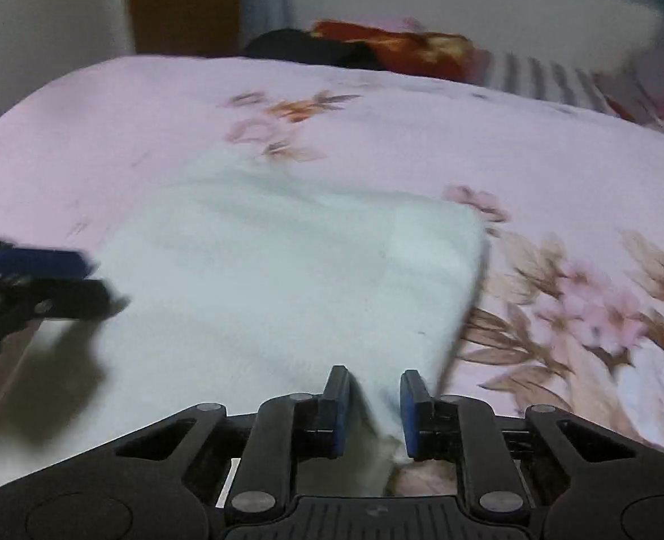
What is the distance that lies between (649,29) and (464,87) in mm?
1584

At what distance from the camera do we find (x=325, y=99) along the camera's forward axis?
15.37 inches

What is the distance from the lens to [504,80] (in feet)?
4.108

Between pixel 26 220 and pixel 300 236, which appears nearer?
pixel 300 236

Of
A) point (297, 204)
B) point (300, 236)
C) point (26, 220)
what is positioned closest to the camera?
point (300, 236)

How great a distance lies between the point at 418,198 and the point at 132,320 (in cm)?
16.7

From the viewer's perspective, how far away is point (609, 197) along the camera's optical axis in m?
0.269

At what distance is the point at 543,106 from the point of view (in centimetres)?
39.9

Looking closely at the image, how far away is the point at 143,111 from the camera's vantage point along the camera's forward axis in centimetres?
41.1

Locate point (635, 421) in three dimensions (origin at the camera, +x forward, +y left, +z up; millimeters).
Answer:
(147, -137, -70)

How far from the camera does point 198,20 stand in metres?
1.873

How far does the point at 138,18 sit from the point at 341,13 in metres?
1.259

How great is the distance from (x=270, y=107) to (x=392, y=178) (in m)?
0.167

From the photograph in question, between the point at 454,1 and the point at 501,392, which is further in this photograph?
the point at 454,1

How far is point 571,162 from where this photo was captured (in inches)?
11.97

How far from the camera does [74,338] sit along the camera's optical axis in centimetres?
16.3

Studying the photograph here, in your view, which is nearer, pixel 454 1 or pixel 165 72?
pixel 165 72

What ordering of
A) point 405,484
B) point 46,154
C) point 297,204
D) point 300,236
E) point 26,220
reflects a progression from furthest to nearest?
point 46,154, point 26,220, point 297,204, point 300,236, point 405,484

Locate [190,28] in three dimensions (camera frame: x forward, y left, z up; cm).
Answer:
(191.4, 79.3, 128.9)

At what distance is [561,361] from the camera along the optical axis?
0.176 metres

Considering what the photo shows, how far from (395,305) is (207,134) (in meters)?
0.274

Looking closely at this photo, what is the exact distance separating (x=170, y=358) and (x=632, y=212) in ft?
1.028

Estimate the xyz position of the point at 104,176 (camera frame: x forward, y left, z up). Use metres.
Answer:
(0.321, 0.198, 0.080)
